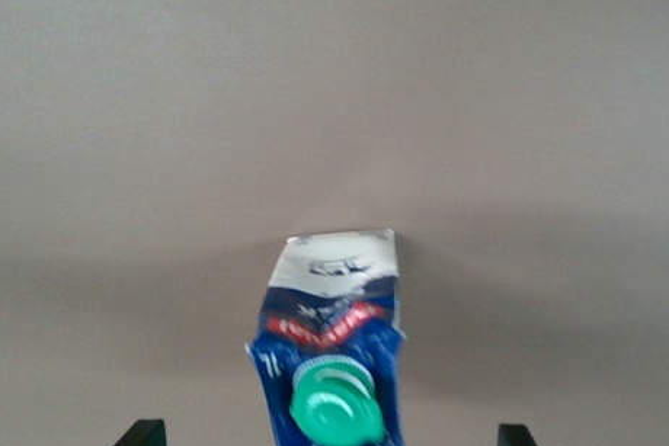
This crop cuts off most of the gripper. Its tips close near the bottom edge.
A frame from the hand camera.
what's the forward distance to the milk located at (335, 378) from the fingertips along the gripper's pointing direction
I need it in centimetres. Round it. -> 5 centimetres
